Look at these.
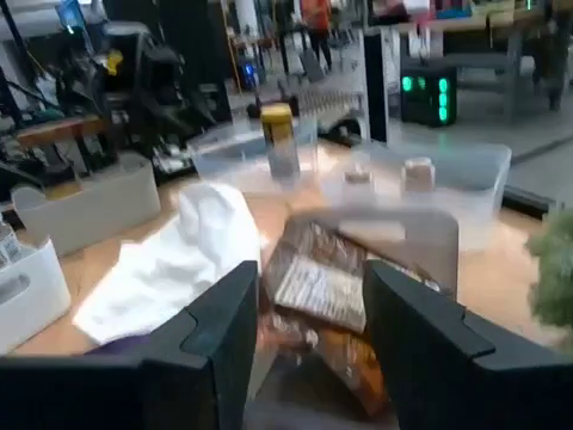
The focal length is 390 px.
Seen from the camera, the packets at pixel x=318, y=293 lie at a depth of 0.27 m.
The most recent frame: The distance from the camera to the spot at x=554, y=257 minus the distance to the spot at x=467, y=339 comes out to 0.14 m.
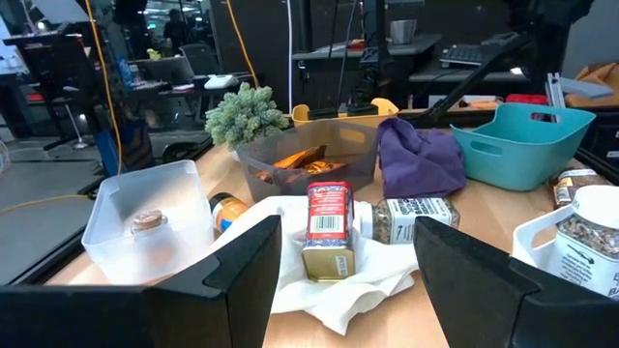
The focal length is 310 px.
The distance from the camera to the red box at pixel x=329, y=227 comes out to 0.28 m.
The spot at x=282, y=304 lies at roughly 0.27 m from the camera.
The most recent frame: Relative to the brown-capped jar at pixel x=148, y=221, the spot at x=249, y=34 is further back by 2.20 m.
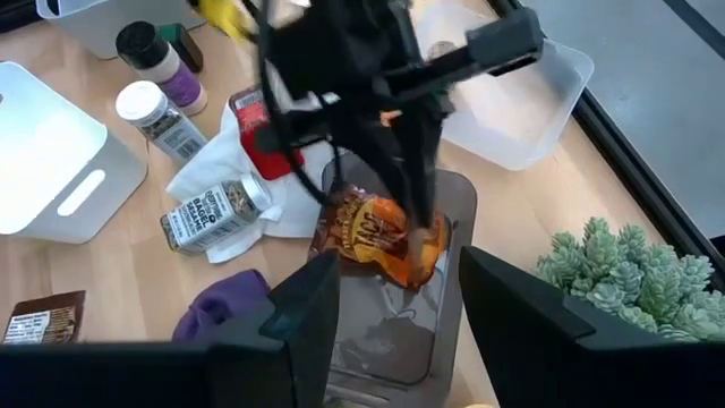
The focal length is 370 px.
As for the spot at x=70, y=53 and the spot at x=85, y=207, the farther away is the spot at x=70, y=53.
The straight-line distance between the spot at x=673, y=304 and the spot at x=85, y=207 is 0.52 m.
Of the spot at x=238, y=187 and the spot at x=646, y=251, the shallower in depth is the spot at x=646, y=251.
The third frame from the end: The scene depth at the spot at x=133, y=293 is 0.38 m.
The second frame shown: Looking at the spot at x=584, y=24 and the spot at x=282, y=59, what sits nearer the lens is the spot at x=584, y=24.
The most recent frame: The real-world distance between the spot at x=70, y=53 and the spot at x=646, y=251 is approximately 0.73 m.
